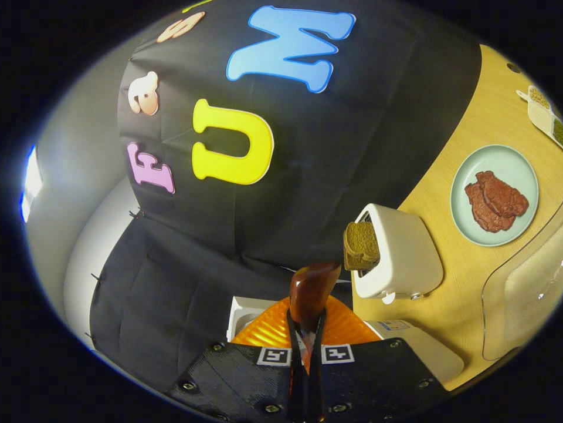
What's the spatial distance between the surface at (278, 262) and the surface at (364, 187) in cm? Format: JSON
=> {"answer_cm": 51.2}
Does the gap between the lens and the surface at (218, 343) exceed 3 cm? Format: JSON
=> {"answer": true}
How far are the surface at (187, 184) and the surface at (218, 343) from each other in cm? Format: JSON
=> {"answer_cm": 75.0}
